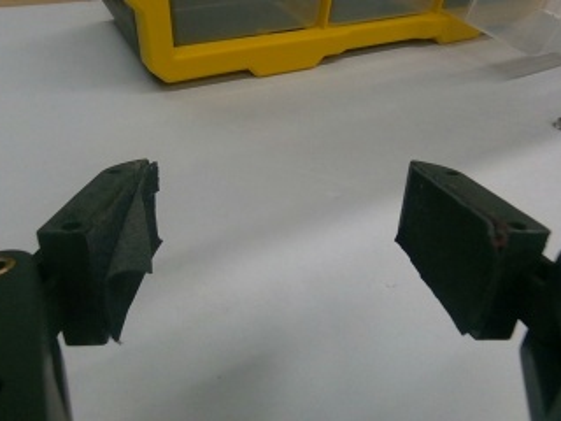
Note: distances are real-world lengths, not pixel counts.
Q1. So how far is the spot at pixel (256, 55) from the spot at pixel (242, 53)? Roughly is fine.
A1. 11 mm

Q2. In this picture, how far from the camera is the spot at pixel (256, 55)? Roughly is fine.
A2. 259 mm

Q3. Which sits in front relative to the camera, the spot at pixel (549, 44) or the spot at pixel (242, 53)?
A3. the spot at pixel (242, 53)

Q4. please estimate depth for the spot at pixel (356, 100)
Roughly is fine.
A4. 264 mm

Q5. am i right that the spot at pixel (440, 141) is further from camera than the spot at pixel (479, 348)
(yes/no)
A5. yes

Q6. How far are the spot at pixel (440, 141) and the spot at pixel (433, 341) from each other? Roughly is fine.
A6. 139 mm

